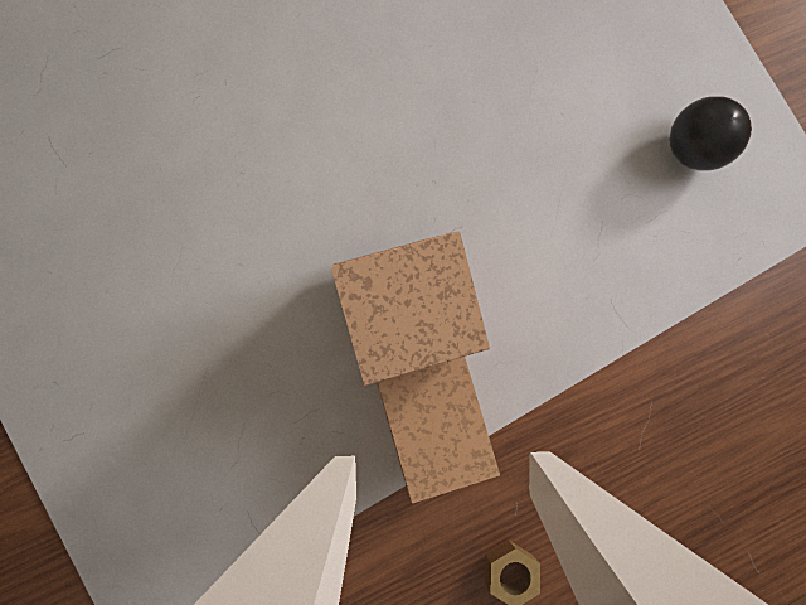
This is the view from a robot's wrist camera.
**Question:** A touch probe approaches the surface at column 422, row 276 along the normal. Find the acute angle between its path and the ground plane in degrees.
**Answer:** About 79°

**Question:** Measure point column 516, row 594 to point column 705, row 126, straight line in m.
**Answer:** About 0.263 m

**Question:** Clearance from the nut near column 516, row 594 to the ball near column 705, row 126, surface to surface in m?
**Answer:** About 0.229 m

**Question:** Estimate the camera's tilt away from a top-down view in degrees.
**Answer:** About 7°

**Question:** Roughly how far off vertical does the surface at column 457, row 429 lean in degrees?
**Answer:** About 90°

